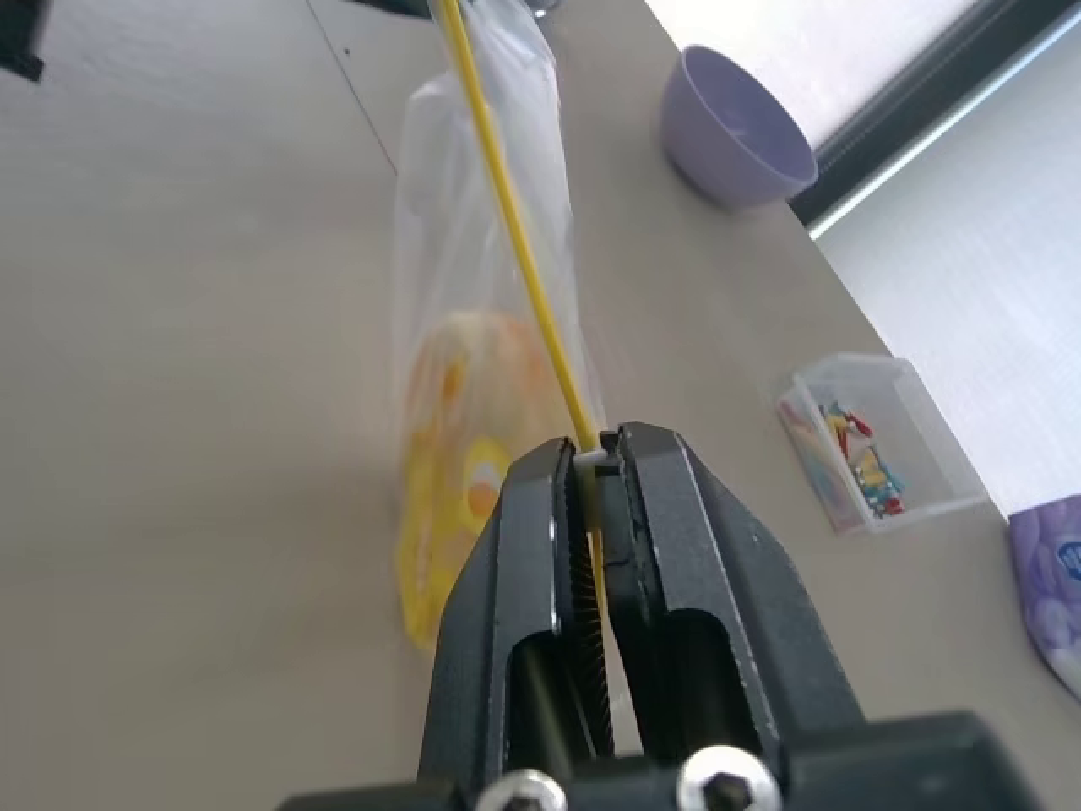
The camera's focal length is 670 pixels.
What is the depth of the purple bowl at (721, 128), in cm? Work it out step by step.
Actual size ≈ 12.7 cm
Edges: (670, 77), (790, 197)
Size in pixels = √((790 - 670)² + (197 - 77)²) = 170 px
Distance from the camera = focal length × actual size / size in pixels = 670 × 12.7 / 170 = 50.1 cm
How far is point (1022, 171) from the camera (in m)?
0.682
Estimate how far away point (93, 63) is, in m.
0.244
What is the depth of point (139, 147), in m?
0.239
